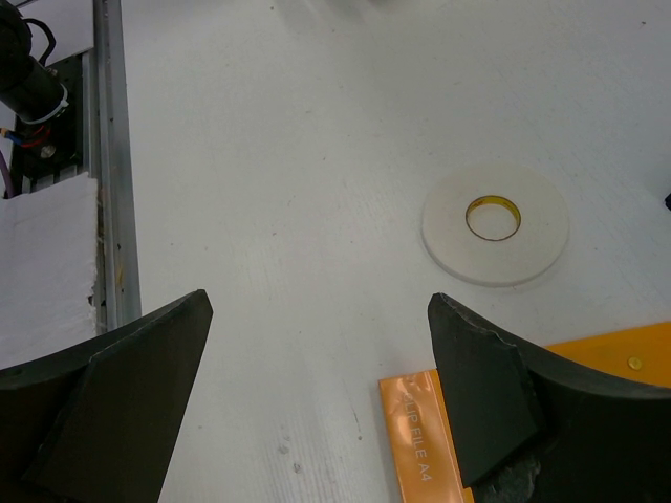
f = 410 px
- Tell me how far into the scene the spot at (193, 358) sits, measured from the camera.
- 13.6cm
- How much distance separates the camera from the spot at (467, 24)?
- 43.4cm
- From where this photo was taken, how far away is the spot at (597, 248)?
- 30.3cm
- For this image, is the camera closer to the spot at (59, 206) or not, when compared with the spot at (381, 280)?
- no
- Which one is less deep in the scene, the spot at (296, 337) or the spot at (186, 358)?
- the spot at (186, 358)
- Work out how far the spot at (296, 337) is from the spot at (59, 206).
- 31.7cm
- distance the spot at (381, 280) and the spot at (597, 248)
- 16.2cm
